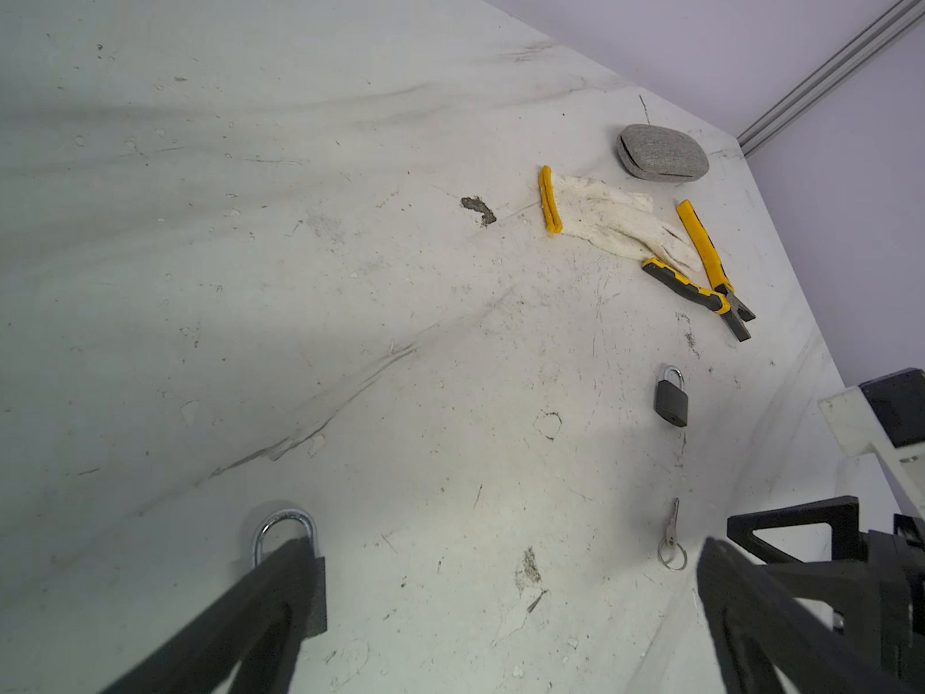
1. Which way, left or right in the camera view, would the grey pouch need to slide to close the horizontal gap with the padlock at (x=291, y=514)? Answer in JSON.
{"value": "left"}
2. Suppose a toss meant for the padlock hit the grey pouch instead. Did it go wide to the right or left of the target, as seen by the camera? Answer in JSON.
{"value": "right"}
3. Is `depth(the grey pouch) - depth(the padlock)` positive or negative? Answer in JSON.
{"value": "positive"}
4. Suppose someone insists the grey pouch is not closer to the camera than the padlock. Are they right or wrong? Answer in JSON.
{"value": "right"}
